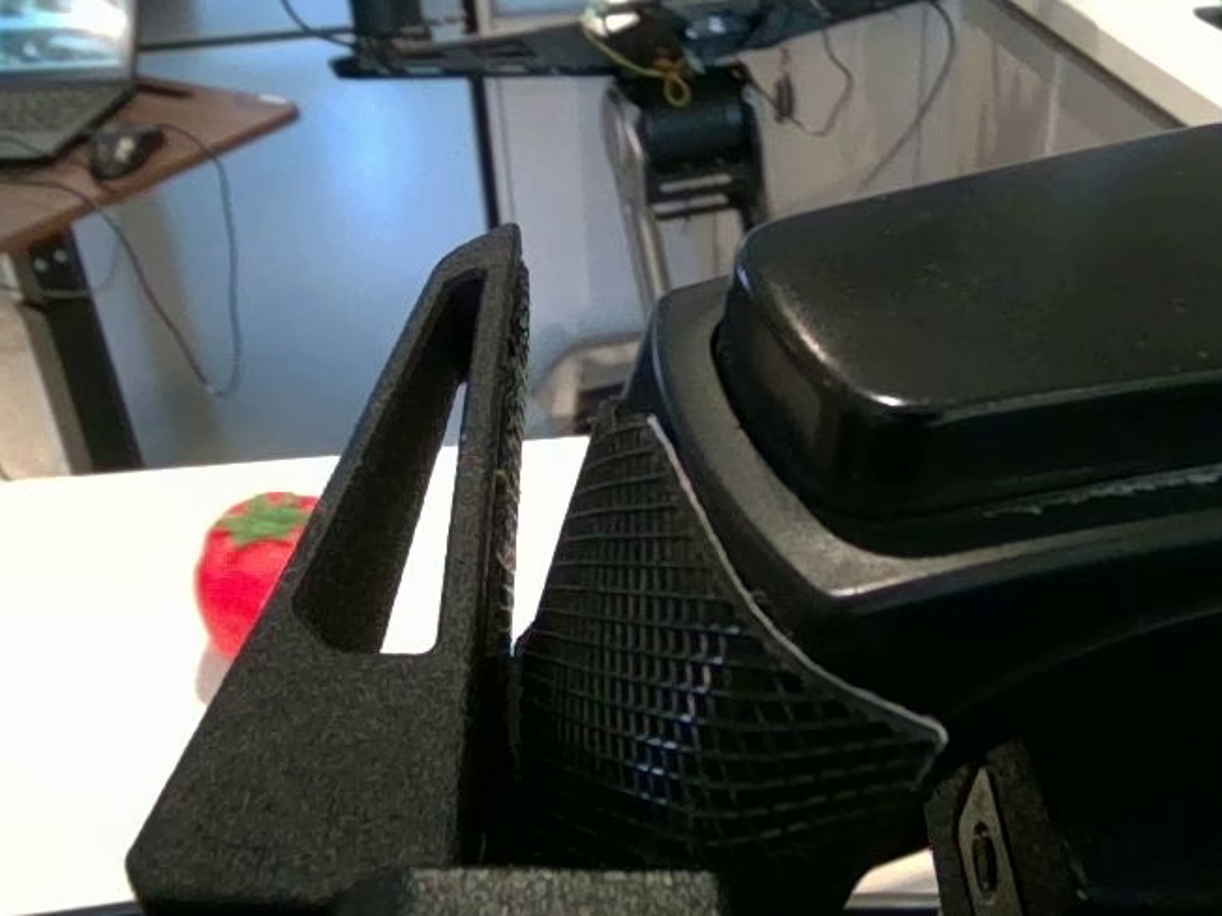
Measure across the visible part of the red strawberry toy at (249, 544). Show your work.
Real span ≈ 6.2 cm
Opposite edges: (206, 625), (277, 492)
Span in pixels = √((277 - 206)² + (625 - 492)²) = 151 px
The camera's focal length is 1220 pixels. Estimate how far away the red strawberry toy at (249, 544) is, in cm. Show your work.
Distance = focal length · real span / span in pixels = 1220 · 6.2 / 151 = 50.1 cm
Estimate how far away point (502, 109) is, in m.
1.771
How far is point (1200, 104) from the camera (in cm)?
102.9
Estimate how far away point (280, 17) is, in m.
1.636
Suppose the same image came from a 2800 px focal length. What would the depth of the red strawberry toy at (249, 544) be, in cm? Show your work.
Distance = focal length · real span / span in pixels = 2800 · 6.2 / 151 = 115.0 cm
